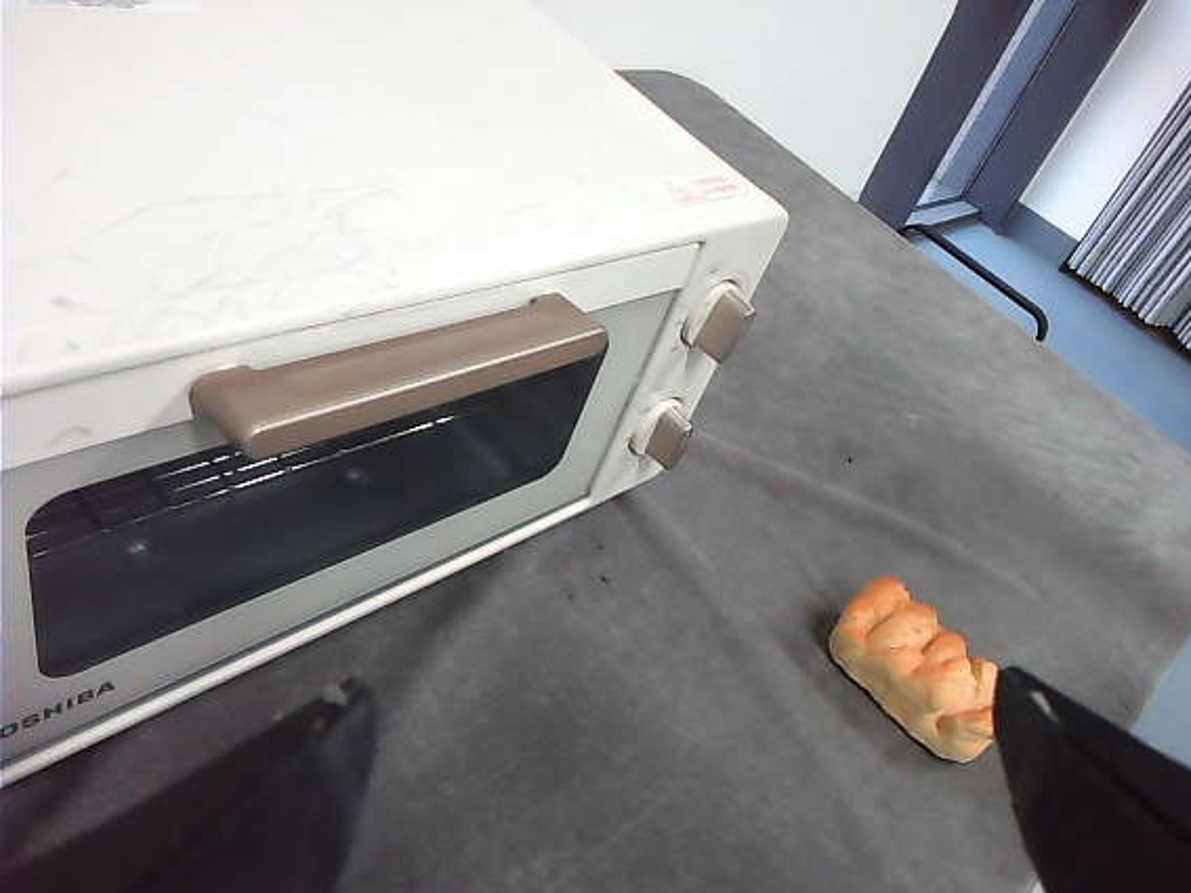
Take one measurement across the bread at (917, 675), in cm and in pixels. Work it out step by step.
Actual size ~ 5.9 cm
Edge pixels: (884, 712), (957, 633)
Size in the image = sqrt((957 - 884)**2 + (712 - 633)**2) = 108 px
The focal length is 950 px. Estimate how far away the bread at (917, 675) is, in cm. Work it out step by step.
Depth = focal length * actual size / size in the image = 950 * 5.9 / 108 = 51.9 cm
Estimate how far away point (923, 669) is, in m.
0.507
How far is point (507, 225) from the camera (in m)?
0.339
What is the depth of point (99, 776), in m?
0.353
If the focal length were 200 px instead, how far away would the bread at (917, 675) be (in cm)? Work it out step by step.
Depth = focal length * actual size / size in the image = 200 * 5.9 / 108 = 10.9 cm
